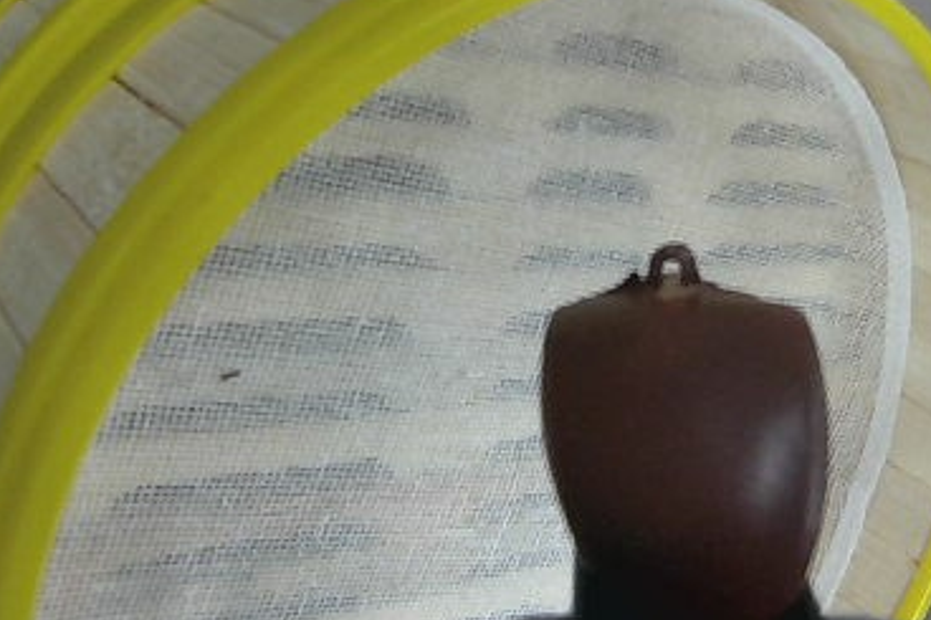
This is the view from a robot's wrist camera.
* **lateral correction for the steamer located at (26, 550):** left
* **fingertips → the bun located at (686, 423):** 4 cm
